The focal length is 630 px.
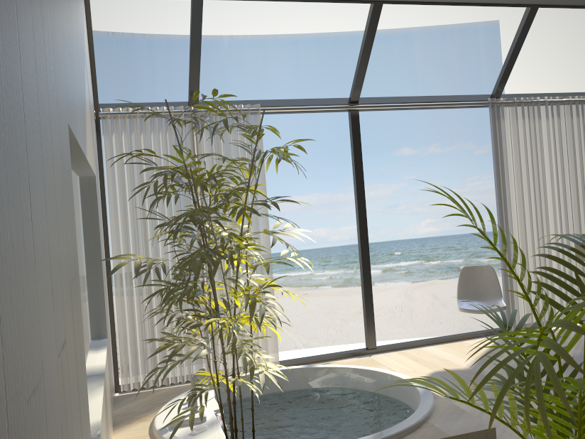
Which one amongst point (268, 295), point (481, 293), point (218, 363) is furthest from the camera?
point (481, 293)

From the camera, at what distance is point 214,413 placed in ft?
12.2

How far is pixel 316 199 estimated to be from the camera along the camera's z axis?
15.7 m

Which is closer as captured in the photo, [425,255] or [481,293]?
[481,293]

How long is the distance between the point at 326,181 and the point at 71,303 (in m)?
14.5

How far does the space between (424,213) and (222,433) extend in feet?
42.9

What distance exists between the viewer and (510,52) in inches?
208

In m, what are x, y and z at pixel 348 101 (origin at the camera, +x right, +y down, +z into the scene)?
(0.47, -0.99, 5.23)

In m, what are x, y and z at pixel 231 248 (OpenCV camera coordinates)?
(-0.23, 0.11, 2.39)

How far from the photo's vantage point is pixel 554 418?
4.48 feet

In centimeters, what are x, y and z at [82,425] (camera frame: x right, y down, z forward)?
(-46, 45, 142)

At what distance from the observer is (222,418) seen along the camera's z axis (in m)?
2.42

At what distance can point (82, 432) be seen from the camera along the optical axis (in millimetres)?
1403

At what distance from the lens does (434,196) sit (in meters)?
15.8

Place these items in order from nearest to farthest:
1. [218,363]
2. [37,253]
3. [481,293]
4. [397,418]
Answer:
[37,253] → [397,418] → [218,363] → [481,293]

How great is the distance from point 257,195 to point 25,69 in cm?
410

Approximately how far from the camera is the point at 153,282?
4.73 metres

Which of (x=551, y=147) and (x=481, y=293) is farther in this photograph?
(x=551, y=147)

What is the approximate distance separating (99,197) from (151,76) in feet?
36.3

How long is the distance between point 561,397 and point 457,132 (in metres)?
15.4

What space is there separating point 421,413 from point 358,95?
278 cm

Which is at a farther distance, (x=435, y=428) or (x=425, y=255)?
(x=425, y=255)

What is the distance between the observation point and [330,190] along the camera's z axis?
15.7 metres
